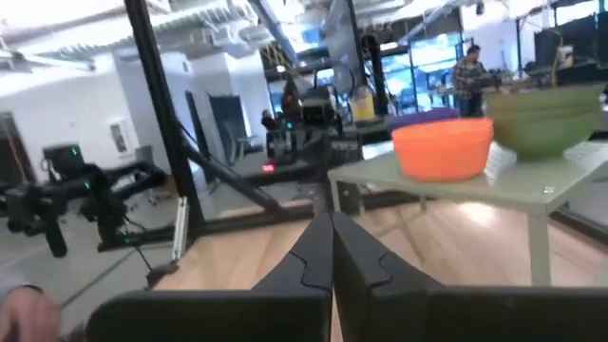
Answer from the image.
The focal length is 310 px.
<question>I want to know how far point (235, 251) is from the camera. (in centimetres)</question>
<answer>64.3 centimetres.</answer>
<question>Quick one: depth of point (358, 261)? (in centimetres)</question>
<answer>7.1 centimetres.</answer>
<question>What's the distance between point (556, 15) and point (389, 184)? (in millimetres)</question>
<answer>4558 millimetres.</answer>
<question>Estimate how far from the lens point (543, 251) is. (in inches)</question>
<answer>10.7 inches.</answer>
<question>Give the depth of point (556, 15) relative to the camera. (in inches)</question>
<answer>138.0 inches.</answer>
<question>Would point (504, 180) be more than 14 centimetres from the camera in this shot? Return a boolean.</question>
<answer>True</answer>
